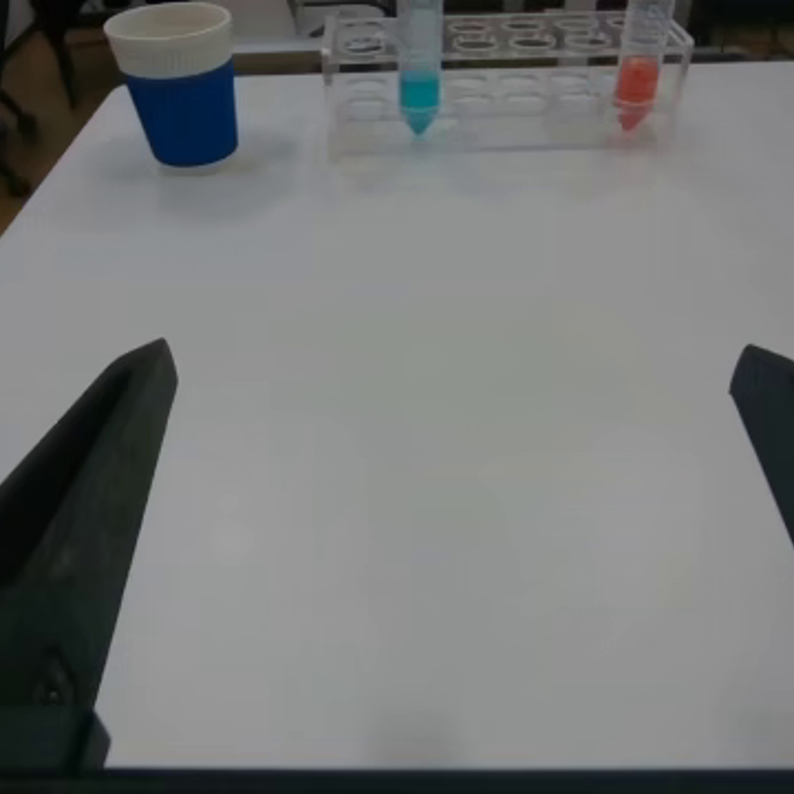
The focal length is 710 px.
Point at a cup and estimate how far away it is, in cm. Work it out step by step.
Pixel: (173, 40)
Opposite edges: (127, 89), (233, 83)
Span in the image = sqrt((233 - 127)^2 + (89 - 83)^2) = 106 px
True span: about 6.5 cm
Depth = focal length * true span / span in the image = 710 * 6.5 / 106 = 43.5 cm
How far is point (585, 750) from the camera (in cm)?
21.2
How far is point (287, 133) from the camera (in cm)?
52.8
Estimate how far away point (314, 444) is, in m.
0.30
